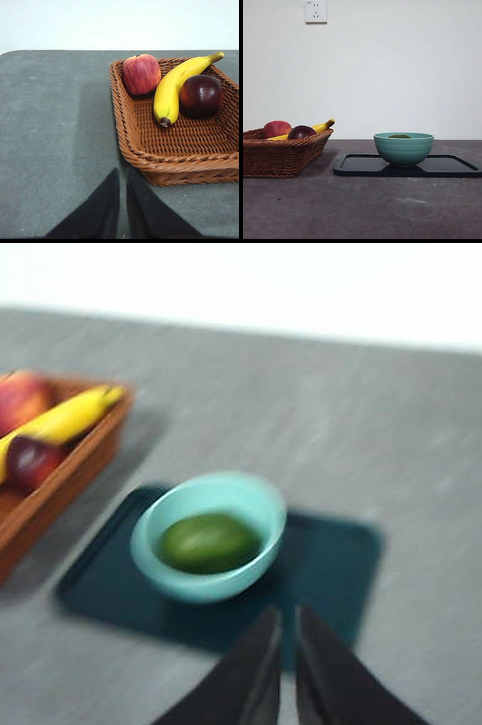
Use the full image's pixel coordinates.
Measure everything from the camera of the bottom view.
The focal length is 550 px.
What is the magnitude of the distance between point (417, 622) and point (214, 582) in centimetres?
16.6

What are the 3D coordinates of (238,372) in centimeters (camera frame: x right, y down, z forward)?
(-0.3, -15.4, 75.7)

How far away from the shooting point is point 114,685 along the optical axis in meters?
0.427

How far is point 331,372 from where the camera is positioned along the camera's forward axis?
0.728 metres

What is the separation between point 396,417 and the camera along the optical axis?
2.095 feet

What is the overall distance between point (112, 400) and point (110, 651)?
0.267 metres

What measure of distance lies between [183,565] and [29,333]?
2.040ft

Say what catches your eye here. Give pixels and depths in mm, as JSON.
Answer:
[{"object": "dark green avocado", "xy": [205, 541], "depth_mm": 466}, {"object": "black tray", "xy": [324, 567], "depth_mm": 480}]

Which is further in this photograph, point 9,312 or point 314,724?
point 9,312

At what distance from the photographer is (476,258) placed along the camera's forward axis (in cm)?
66.0

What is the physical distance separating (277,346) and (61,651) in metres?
0.516

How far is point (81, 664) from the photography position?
445 mm

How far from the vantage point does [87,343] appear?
0.870 meters

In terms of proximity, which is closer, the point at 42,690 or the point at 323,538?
the point at 42,690

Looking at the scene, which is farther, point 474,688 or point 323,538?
point 323,538

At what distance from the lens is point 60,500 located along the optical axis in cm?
55.2

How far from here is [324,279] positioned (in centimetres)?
75.8

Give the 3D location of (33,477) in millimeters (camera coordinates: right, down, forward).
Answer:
(-199, -6, 548)
